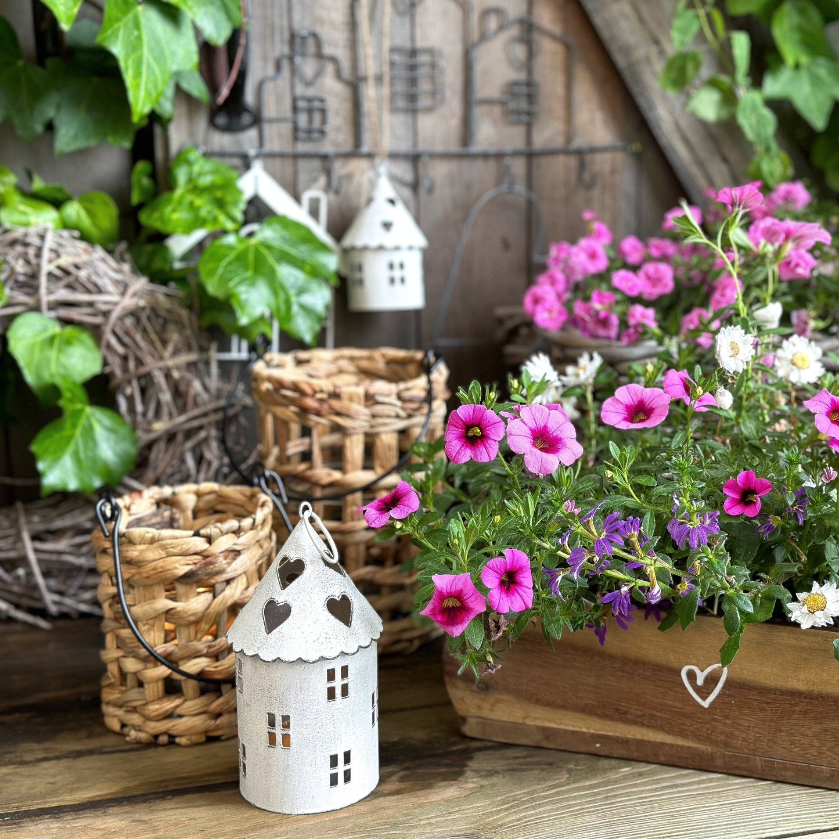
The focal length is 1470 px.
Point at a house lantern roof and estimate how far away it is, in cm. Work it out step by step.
Position in the image: (305, 603)
Endpoints: (276, 660), (333, 543)
Span in pixels = sqrt((333 - 276)**2 + (660 - 543)**2) = 130 px
Actual span ~ 6.4 cm
Depth = focal length * actual span / span in pixels = 1470 * 6.4 / 130 = 72.4 cm
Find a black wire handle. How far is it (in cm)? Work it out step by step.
Position in the image: (287, 497)
Endpoints: (228, 456), (431, 416)
Span in pixels = sqrt((431 - 228)**2 + (456 - 416)**2) = 207 px
Actual span ~ 12.4 cm
Depth = focal length * actual span / span in pixels = 1470 * 12.4 / 207 = 88.1 cm
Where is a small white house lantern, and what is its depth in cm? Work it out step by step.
Position in the image: (305, 681)
Endpoints: (305, 812), (308, 505)
Span in pixels = sqrt((308 - 305)**2 + (812 - 505)**2) = 307 px
Actual span ~ 15.0 cm
Depth = focal length * actual span / span in pixels = 1470 * 15.0 / 307 = 71.8 cm
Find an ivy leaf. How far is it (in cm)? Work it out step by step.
Position in the image: (83, 446)
Endpoints: (41, 484), (118, 414)
Span in pixels = sqrt((118 - 41)**2 + (484 - 414)**2) = 104 px
Actual span ~ 6.5 cm
Depth = focal length * actual span / span in pixels = 1470 * 6.5 / 104 = 91.9 cm
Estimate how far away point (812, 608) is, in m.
0.69
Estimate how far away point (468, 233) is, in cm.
108.3
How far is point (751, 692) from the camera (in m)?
0.73
